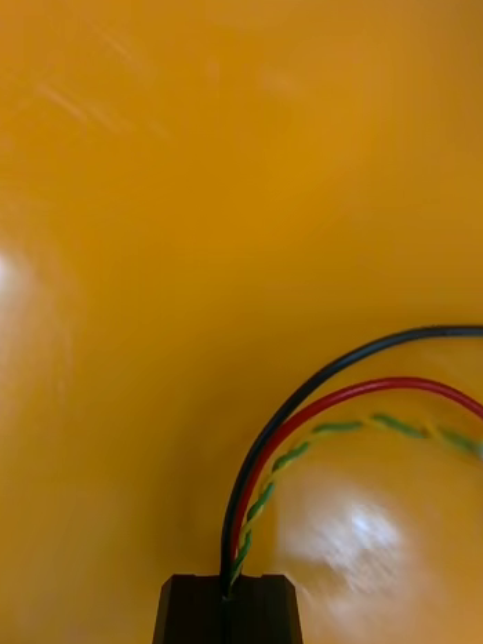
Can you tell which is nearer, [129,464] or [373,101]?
[373,101]

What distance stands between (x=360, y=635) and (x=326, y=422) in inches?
2.17

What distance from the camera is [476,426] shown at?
0.337ft

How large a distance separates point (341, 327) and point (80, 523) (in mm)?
65

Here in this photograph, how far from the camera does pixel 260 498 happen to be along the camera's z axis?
10.7 centimetres

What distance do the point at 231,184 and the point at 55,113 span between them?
0.029m

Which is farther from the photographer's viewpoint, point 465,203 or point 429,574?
point 429,574

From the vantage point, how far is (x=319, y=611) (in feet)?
0.384

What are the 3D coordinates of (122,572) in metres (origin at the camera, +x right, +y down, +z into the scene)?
(-0.025, 0.052, 0.112)

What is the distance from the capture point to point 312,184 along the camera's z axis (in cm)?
8.7

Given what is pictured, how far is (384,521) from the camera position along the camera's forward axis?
109 mm

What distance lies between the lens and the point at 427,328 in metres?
0.095

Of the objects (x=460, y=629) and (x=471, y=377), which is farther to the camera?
(x=460, y=629)

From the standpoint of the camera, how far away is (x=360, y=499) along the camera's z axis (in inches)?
4.23

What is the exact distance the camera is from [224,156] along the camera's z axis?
8.5cm

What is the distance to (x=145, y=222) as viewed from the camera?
8.8 centimetres

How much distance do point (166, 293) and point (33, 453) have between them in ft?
0.135

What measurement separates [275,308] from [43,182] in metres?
0.043

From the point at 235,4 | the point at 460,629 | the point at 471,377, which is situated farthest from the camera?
the point at 460,629

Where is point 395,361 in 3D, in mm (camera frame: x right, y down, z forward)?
(27, 7, 98)

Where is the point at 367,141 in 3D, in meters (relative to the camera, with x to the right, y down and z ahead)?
(0.020, -0.028, 0.085)

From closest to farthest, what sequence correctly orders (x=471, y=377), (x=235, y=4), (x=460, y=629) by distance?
(x=235, y=4) < (x=471, y=377) < (x=460, y=629)

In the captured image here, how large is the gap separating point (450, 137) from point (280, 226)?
1.16 inches
